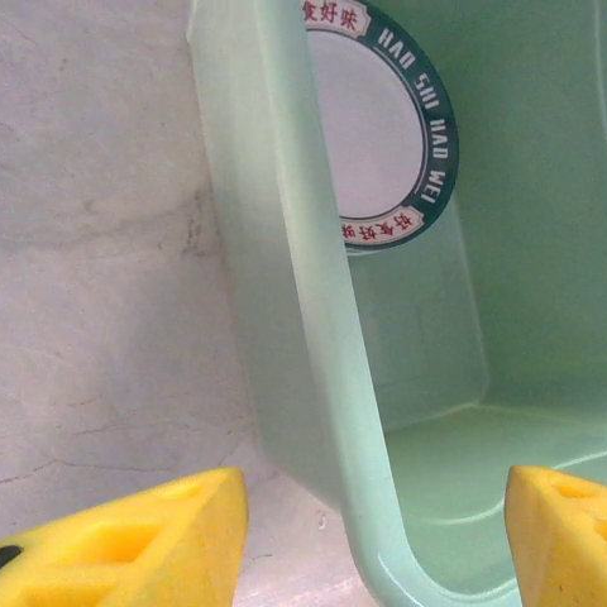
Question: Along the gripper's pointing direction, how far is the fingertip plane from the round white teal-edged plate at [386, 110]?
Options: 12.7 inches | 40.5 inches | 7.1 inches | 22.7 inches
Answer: 12.7 inches

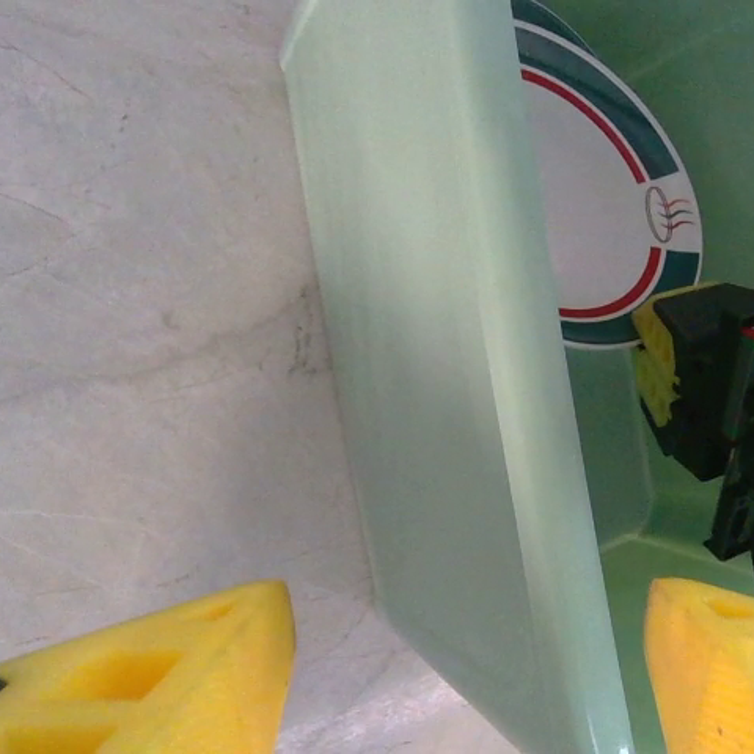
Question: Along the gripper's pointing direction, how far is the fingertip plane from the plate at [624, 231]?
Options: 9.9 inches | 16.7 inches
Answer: 9.9 inches

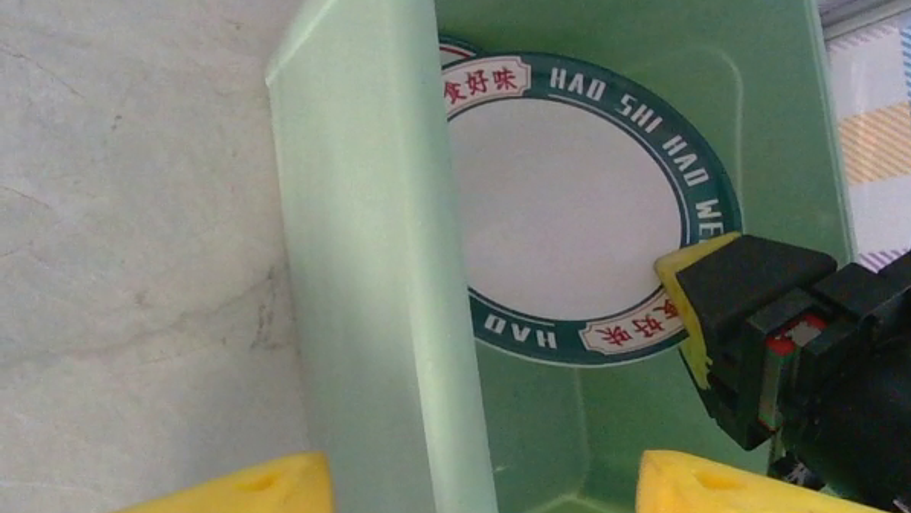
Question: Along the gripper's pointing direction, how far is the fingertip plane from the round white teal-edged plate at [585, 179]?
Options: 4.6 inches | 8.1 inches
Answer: 8.1 inches

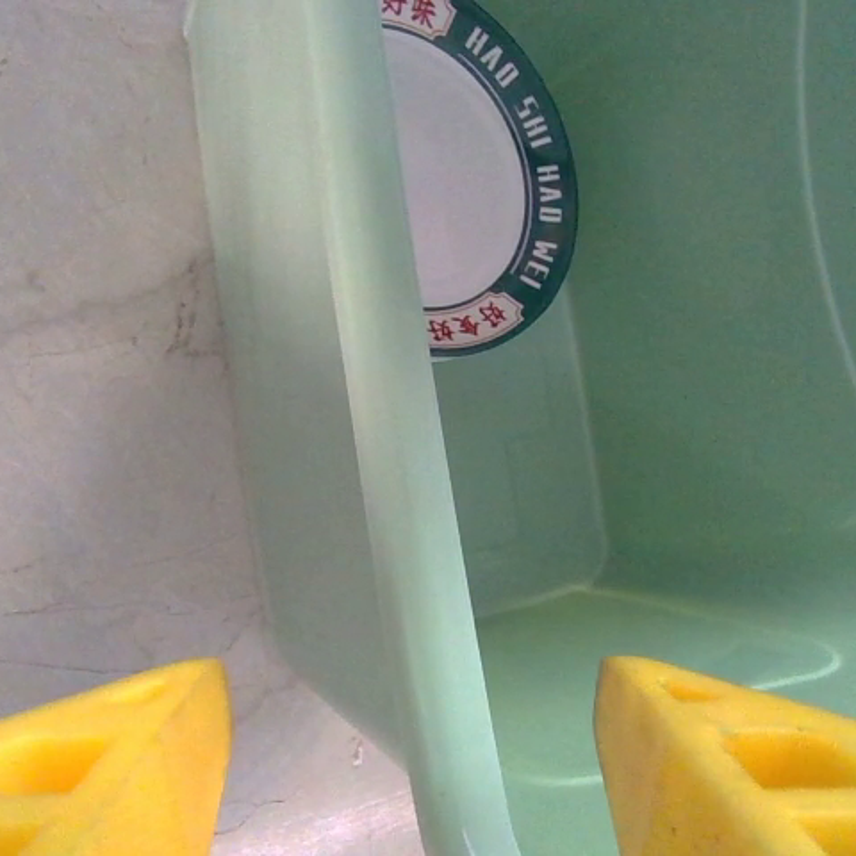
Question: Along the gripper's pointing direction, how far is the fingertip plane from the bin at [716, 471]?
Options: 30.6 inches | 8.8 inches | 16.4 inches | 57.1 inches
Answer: 8.8 inches

